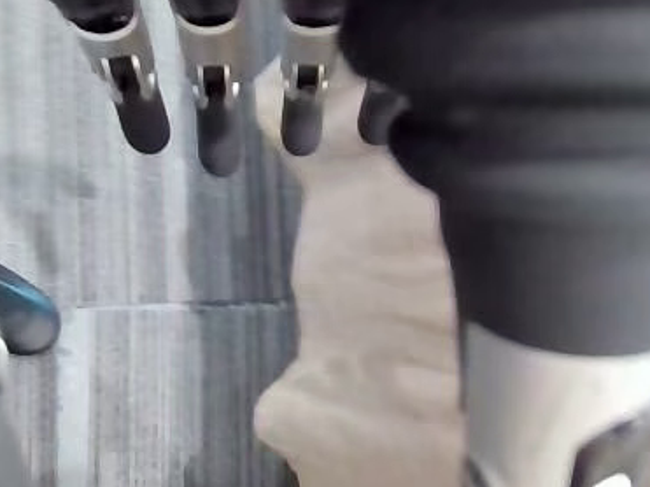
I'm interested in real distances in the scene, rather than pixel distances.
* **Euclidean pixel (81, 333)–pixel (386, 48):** 55 cm.
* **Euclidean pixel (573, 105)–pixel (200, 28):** 10 cm.
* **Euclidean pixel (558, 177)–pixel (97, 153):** 58 cm.
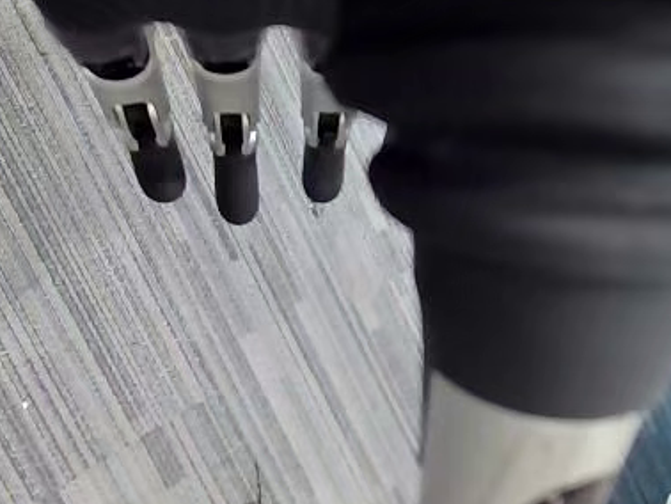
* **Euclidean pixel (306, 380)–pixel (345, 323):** 13 cm.
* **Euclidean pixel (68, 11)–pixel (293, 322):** 74 cm.
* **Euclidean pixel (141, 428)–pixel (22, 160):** 34 cm.
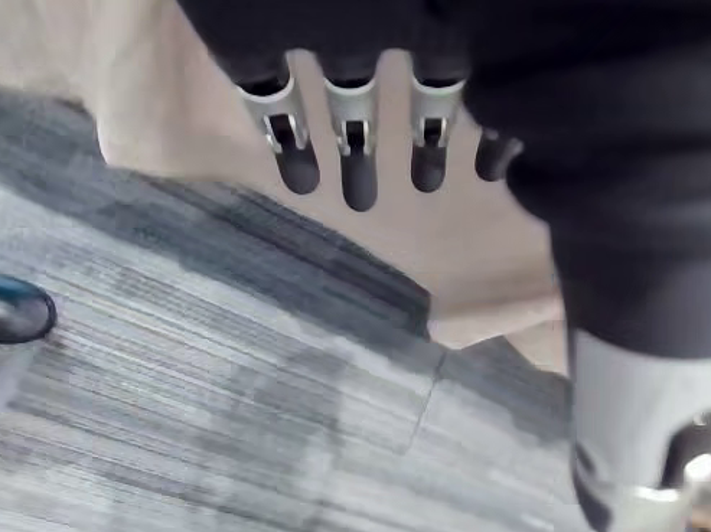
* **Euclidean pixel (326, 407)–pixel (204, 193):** 33 cm.
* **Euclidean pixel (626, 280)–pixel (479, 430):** 72 cm.
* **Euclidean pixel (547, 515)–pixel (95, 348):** 76 cm.
